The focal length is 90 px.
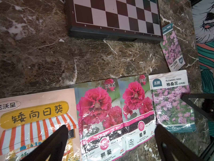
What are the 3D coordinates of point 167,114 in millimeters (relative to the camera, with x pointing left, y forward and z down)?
(-183, 266, 94)

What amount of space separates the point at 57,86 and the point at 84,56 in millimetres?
78

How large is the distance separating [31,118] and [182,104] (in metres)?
0.350

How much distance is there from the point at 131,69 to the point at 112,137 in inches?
6.58

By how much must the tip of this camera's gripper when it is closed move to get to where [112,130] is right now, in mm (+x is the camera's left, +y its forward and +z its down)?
(-8, 113, 59)

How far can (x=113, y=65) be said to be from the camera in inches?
8.86

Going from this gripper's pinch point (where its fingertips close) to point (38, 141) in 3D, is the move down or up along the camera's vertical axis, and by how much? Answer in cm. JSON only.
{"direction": "down", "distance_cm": 4.4}

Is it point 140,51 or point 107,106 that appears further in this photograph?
point 140,51

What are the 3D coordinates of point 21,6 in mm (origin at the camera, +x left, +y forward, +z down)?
(143, 154, -116)

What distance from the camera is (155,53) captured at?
301mm

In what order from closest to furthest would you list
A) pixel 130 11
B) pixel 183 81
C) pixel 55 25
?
pixel 55 25, pixel 130 11, pixel 183 81

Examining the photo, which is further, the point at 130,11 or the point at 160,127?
the point at 130,11

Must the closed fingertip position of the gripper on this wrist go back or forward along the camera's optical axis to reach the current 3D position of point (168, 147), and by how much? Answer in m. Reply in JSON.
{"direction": "back", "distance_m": 0.023}

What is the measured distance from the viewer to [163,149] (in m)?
0.082

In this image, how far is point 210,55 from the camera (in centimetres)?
45.6

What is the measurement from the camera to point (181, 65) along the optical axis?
0.366 m

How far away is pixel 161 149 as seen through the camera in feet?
0.274

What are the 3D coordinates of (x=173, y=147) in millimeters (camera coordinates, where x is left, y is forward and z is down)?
(-50, 67, 47)

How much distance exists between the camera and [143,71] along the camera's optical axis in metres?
0.271

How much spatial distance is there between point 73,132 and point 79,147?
29 millimetres

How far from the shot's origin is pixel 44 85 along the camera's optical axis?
0.533ft

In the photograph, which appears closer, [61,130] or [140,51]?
[61,130]

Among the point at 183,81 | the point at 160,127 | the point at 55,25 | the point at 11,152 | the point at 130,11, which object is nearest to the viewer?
the point at 160,127

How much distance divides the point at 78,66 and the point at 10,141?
0.480 ft

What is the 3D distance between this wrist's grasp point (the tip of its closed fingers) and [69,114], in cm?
10.8

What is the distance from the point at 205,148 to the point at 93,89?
2.040ft

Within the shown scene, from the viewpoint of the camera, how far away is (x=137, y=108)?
248 mm
